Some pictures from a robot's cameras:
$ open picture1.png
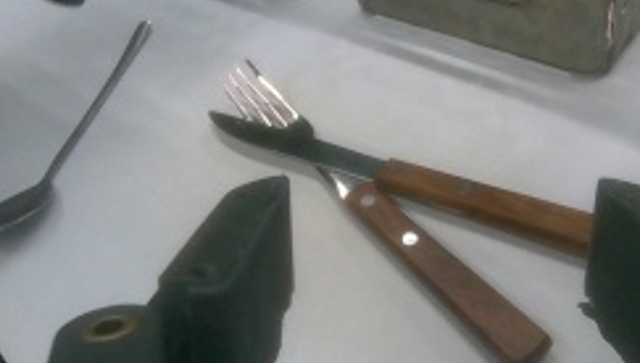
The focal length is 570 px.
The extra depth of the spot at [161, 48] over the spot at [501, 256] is 6.5 inches.
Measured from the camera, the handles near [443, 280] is 7.6 inches away.
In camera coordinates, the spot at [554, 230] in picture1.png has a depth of 7.6 inches.
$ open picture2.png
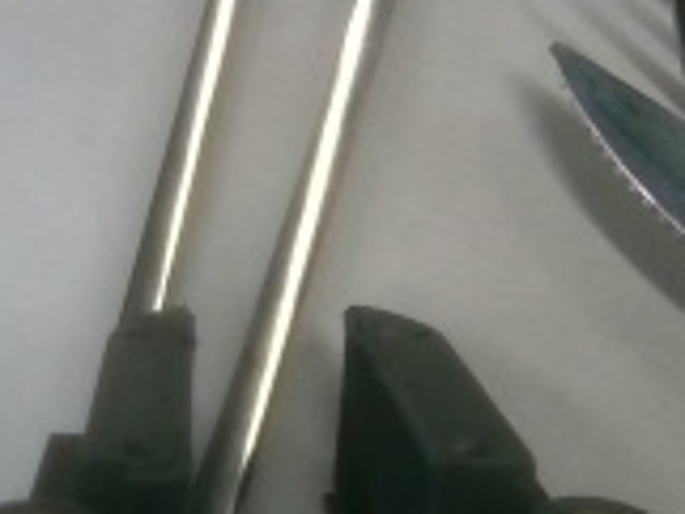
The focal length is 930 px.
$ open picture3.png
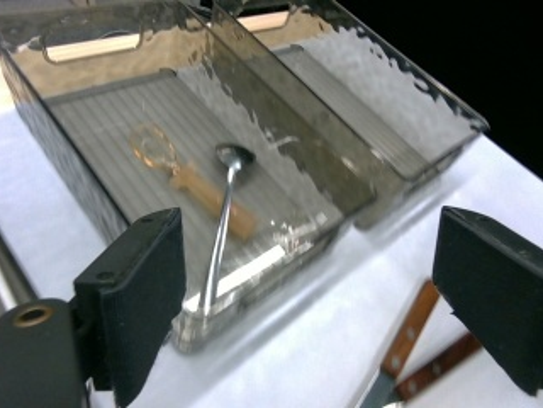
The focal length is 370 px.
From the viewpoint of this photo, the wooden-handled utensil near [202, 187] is 11.7 inches away.
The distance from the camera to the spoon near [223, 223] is 11.5 inches.
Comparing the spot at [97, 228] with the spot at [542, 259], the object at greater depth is the spot at [97, 228].
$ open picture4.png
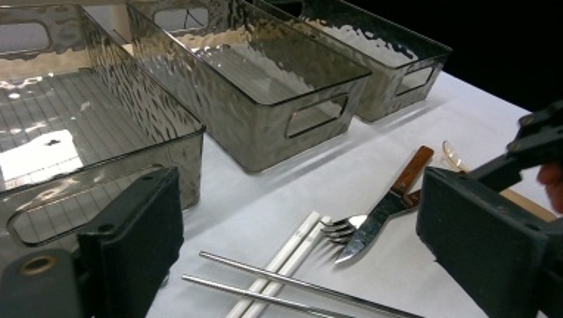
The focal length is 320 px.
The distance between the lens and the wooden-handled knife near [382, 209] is 11.2 inches.
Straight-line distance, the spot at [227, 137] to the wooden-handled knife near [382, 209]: 6.1 inches.
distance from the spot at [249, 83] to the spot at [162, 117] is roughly 7.2 inches
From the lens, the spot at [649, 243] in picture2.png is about 4.8 inches away.
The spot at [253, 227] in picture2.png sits 4.8 inches from the camera.
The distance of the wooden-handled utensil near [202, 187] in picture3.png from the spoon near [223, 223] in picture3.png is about 1.3 inches.
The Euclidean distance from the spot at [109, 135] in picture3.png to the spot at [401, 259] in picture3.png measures 10.9 inches.
